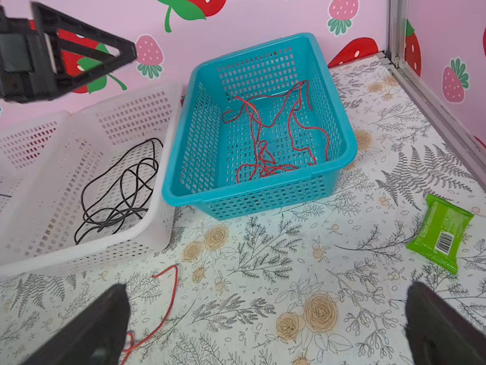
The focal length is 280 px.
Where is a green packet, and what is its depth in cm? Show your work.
Location: (439, 232)
Endpoints: (431, 261), (453, 204)
Apparent size = √((453 − 431)² + (261 − 204)²) = 61 px
Real size ≈ 7.5 cm
Distance from the camera = focal length × real size ÷ apparent size = 280 × 7.5 ÷ 61 = 34.4 cm
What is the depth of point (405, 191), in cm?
40.5
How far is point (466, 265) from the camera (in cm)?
32.5
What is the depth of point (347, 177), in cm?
44.5
